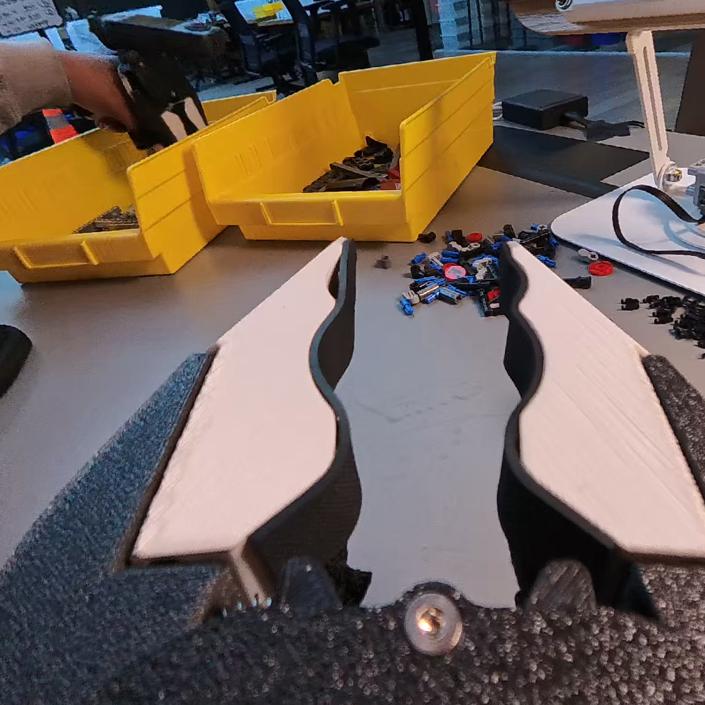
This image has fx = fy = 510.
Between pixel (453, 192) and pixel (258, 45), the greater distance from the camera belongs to pixel (258, 45).
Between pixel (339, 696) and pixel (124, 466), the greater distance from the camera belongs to pixel (124, 466).
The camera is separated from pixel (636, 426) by 7.5 cm.
